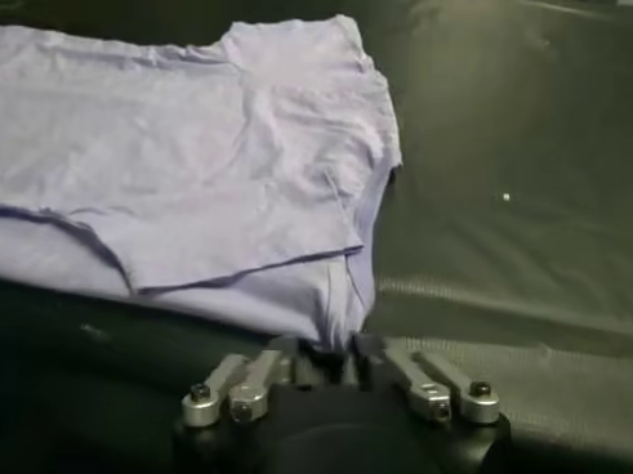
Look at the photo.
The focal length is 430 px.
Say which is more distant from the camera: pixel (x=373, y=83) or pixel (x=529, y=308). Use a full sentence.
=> Checking pixel (x=373, y=83) against pixel (x=529, y=308), the farther from the camera turns out to be pixel (x=373, y=83).
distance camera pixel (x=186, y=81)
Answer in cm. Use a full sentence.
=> The distance between the camera and pixel (x=186, y=81) comes out to 43.3 centimeters.
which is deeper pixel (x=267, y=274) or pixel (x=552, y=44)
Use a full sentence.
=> Between pixel (x=267, y=274) and pixel (x=552, y=44), the object deeper in the scene is pixel (x=552, y=44).
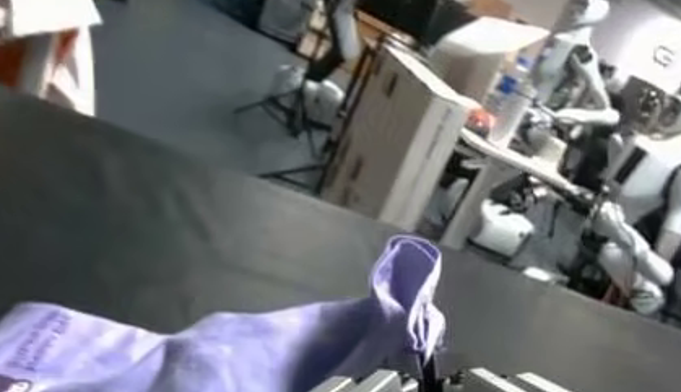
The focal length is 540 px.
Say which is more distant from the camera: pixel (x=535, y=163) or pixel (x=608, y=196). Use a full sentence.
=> Checking pixel (x=535, y=163) against pixel (x=608, y=196), the farther from the camera turns out to be pixel (x=608, y=196).
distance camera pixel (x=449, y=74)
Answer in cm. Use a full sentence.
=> The distance between the camera and pixel (x=449, y=74) comes out to 282.2 centimeters.
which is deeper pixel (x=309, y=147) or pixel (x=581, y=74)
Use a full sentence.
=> Between pixel (x=309, y=147) and pixel (x=581, y=74), the object deeper in the scene is pixel (x=309, y=147).
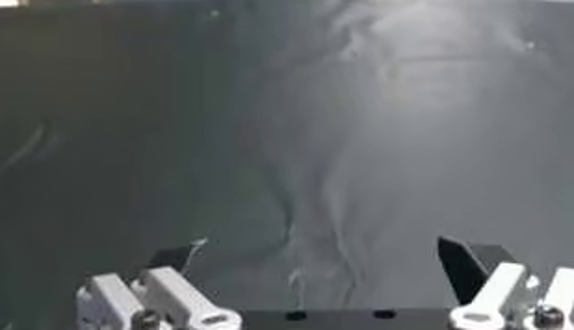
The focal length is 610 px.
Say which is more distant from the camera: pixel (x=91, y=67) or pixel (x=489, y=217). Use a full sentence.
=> Checking pixel (x=91, y=67) against pixel (x=489, y=217), the farther from the camera turns out to be pixel (x=91, y=67).
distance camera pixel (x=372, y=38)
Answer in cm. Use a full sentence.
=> The distance between the camera and pixel (x=372, y=38) comes out to 51.6 centimeters.
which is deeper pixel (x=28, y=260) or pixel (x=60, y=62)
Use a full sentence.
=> Between pixel (x=28, y=260) and pixel (x=60, y=62), the object deeper in the scene is pixel (x=60, y=62).
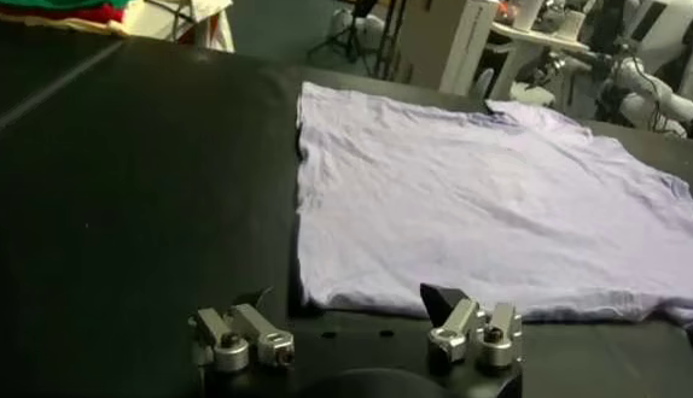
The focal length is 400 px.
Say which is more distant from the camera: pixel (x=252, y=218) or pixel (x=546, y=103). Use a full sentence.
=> Checking pixel (x=252, y=218) against pixel (x=546, y=103), the farther from the camera turns out to be pixel (x=546, y=103).
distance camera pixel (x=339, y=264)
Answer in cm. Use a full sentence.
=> The distance between the camera and pixel (x=339, y=264) comes out to 31.4 centimeters.
